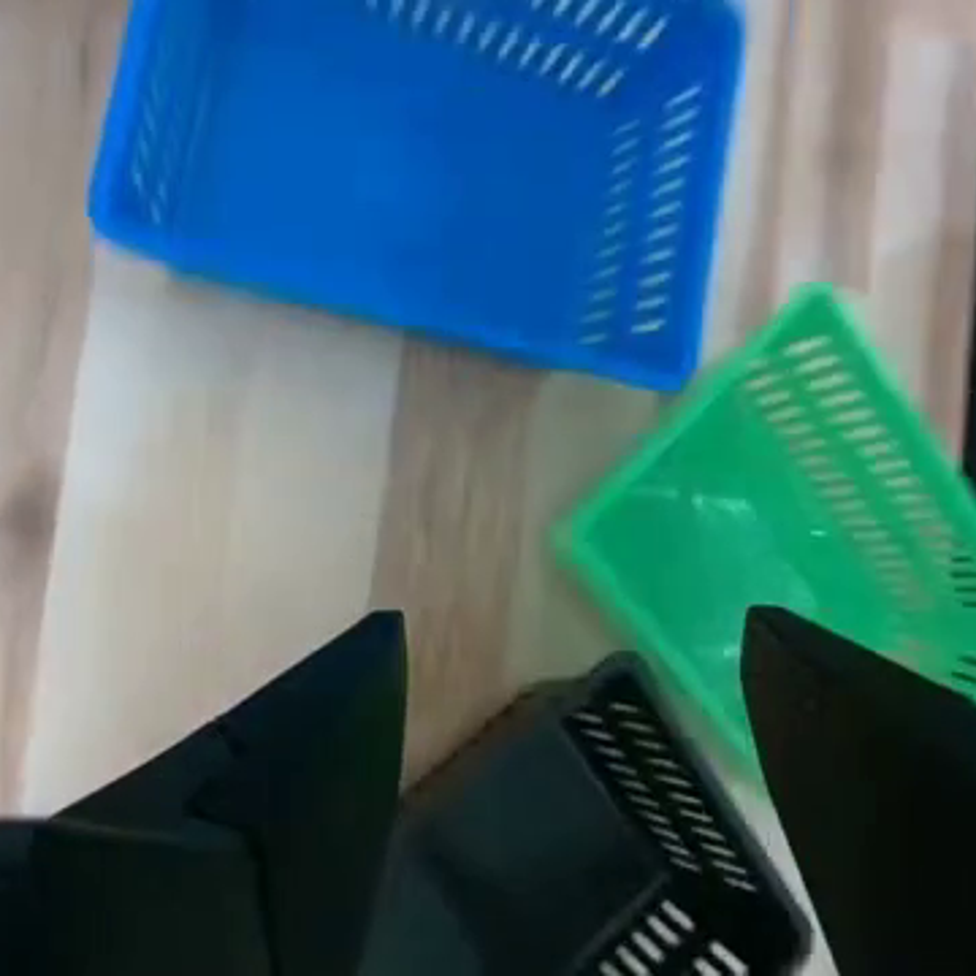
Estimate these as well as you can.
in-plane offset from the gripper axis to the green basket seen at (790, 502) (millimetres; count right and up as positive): [96, -55]
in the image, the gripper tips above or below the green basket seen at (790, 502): below
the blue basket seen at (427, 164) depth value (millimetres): 270
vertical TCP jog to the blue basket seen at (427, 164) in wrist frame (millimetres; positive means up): 60
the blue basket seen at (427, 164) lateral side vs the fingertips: left
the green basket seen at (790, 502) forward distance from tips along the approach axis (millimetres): 200
